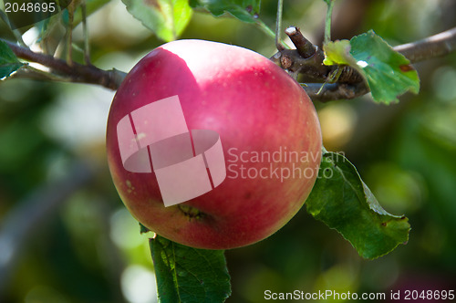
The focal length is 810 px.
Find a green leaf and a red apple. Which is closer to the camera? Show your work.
Green leaf: pixel (354, 209), depth ≈ 32.6 cm
Red apple: pixel (245, 137), depth ≈ 26.5 cm
Depths: 26.5 < 32.6
Closer: red apple
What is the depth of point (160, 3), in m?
0.35
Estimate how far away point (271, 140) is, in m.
0.27
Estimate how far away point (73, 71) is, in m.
0.34
